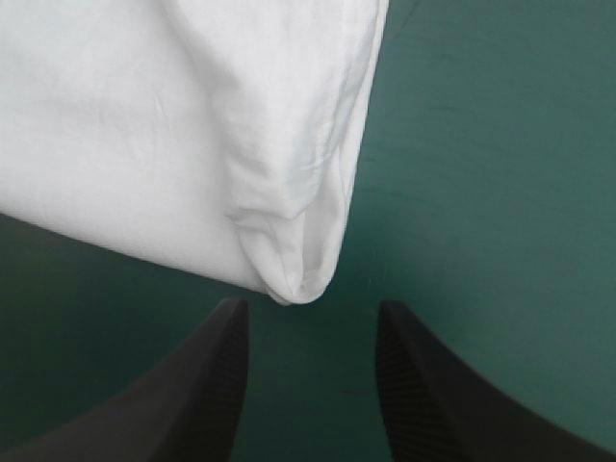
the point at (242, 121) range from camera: 17.4 centimeters
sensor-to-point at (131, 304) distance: 20.2 centimeters
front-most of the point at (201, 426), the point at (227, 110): The point at (201, 426)
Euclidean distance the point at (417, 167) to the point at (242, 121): 7.3 centimeters
